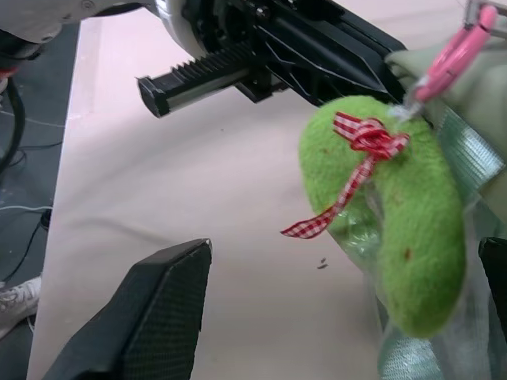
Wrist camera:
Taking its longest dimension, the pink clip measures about 1.0 inches.
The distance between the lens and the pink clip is 3.3 inches.
